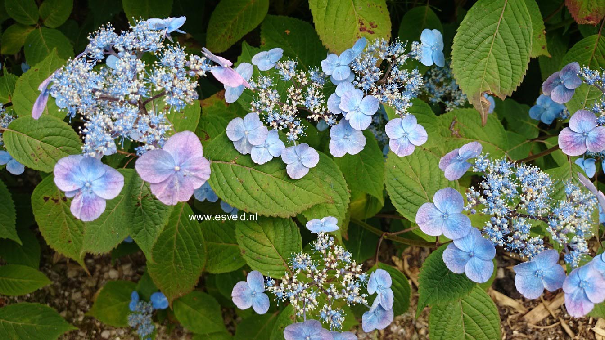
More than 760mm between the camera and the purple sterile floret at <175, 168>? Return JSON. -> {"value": false}
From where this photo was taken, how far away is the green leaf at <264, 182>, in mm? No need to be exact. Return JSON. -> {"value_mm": 368}
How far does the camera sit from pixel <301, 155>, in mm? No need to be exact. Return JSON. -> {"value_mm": 368}
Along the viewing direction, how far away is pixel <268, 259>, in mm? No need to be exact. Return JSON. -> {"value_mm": 387}
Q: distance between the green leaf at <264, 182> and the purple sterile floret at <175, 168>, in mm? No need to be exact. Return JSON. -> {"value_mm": 69}
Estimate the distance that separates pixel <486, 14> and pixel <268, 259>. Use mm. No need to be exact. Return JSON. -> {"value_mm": 198}
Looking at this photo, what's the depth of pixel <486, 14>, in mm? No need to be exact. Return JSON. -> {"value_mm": 404}
